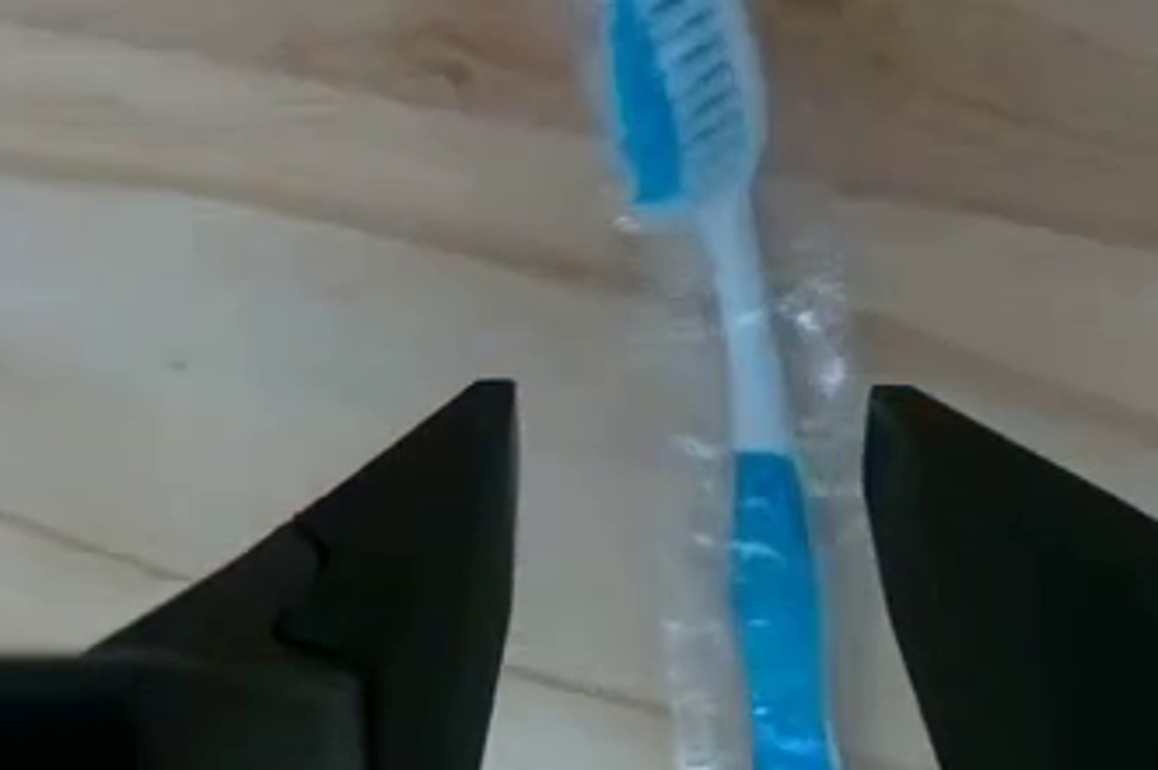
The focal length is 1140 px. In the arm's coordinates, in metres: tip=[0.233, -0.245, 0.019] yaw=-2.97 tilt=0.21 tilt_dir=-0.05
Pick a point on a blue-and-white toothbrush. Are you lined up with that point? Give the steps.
Blue-and-white toothbrush: pixel (673, 92)
Going straight down, the gripper lands at: (723, 316)
Gap right in the picture ≈ -0.005 m
Gap up in the picture ≈ 0.028 m
Picture right, in the arm's axes = (cos(yaw), sin(yaw)) = (cos(-2.97), sin(-2.97)) = (-0.985, -0.171)
Picture up, in the arm's axes = (-sin(yaw), cos(yaw)) = (0.171, -0.985)
Move = gap right * picture right + gap up * picture up = -0.005 * (-0.985, -0.171) + 0.028 * (0.171, -0.985) = (0.010, -0.027) m
Target = tip + move = (0.233, -0.245) + (0.010, -0.027) = (0.243, -0.272) m
Distance to move = sqrt(0.010^2 + (-0.027)^2) = 0.029 m
Lined up (within 0.02 m)? 0.029 >= 0.02, so no
